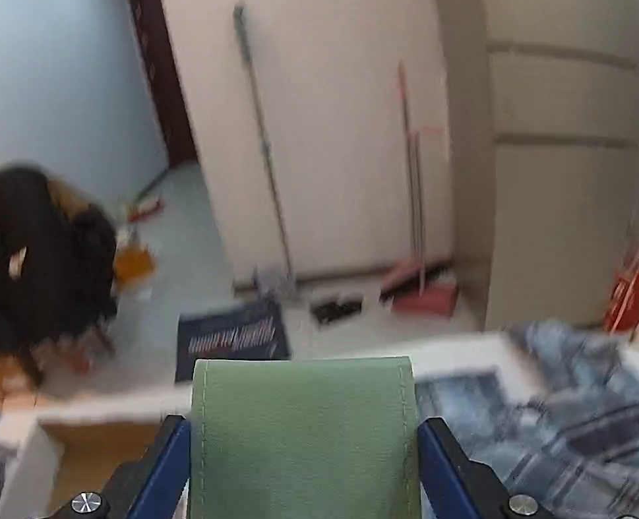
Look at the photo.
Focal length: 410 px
- the spot at (10, 281) / the spot at (209, 345) distance (inches): 31.2
- camera proximity the spot at (86, 62) vs the spot at (617, 202): spot at (617, 202)
- the spot at (233, 49) depth (inches): 51.0
